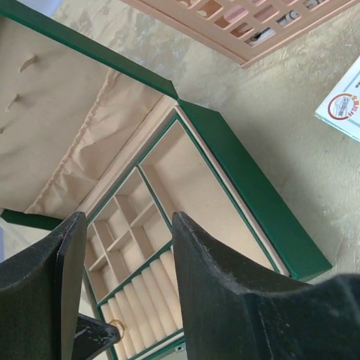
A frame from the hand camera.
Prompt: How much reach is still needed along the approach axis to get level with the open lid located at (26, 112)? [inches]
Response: 6.0 inches in the pointing direction.

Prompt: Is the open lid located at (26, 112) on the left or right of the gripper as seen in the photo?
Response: Should be left.

